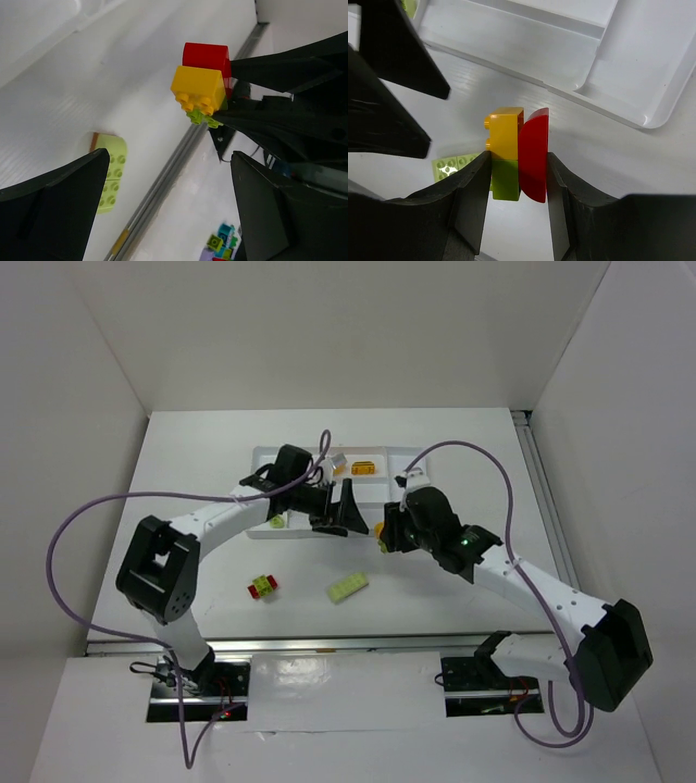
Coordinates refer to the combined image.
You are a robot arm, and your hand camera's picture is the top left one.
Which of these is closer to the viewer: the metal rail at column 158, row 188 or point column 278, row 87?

point column 278, row 87

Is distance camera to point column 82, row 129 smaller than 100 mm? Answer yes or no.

no

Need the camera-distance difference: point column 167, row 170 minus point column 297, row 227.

roughly 320 mm

